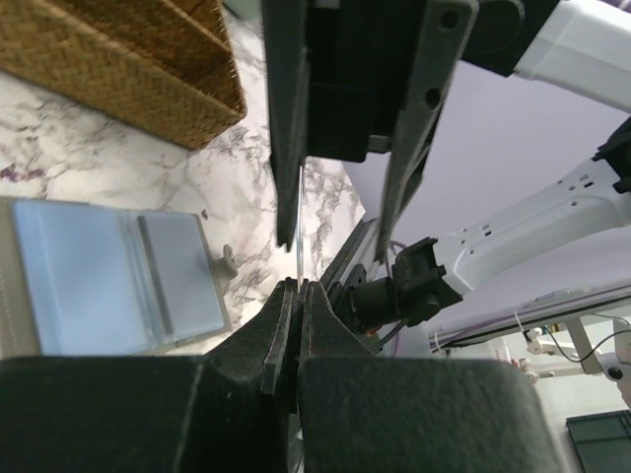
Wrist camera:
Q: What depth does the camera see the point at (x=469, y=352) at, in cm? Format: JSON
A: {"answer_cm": 86.4}
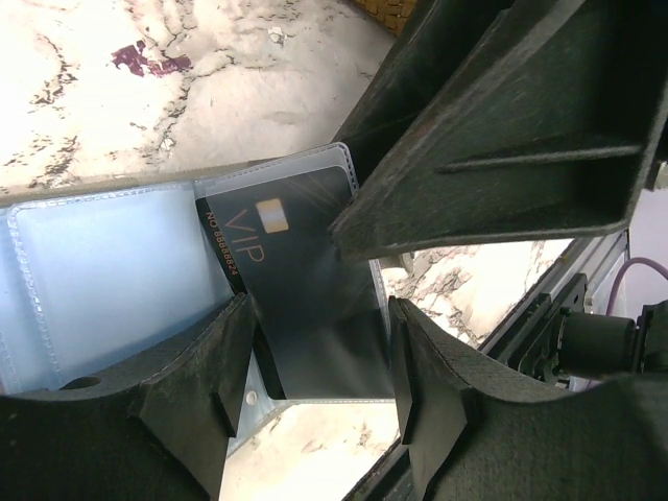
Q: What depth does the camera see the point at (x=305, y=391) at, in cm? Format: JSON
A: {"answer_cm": 15.4}
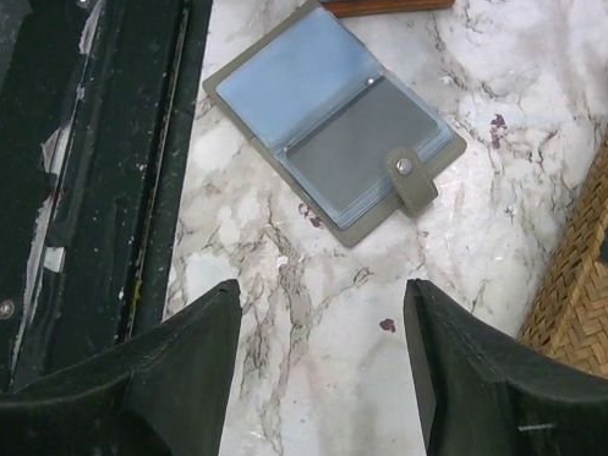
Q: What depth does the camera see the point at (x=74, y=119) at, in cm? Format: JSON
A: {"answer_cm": 35.9}
